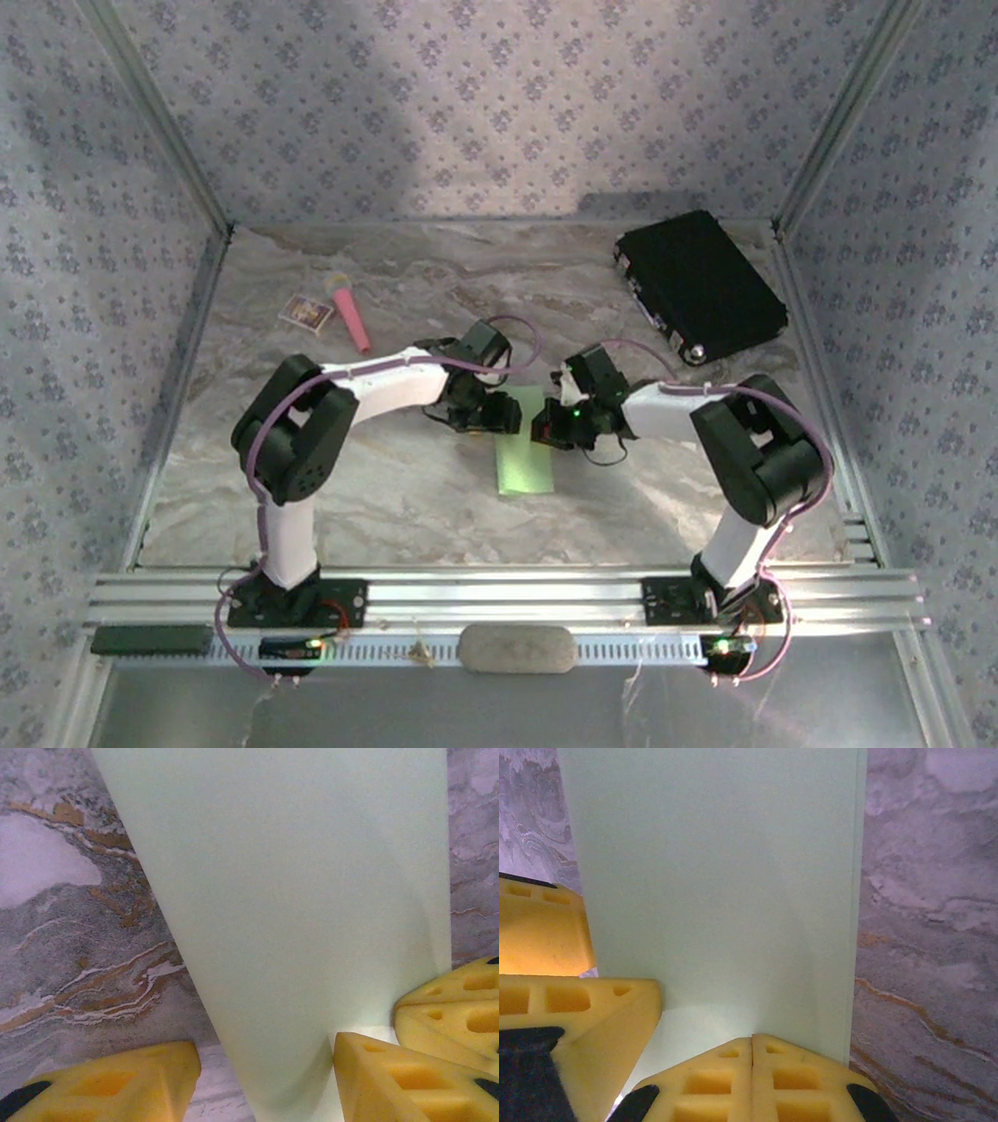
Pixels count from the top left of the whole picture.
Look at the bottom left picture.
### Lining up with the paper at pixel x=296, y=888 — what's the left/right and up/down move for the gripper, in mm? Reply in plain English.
I'd say 10mm to the right and 47mm up.

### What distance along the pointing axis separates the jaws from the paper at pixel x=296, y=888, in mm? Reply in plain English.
12mm from the fingertips.

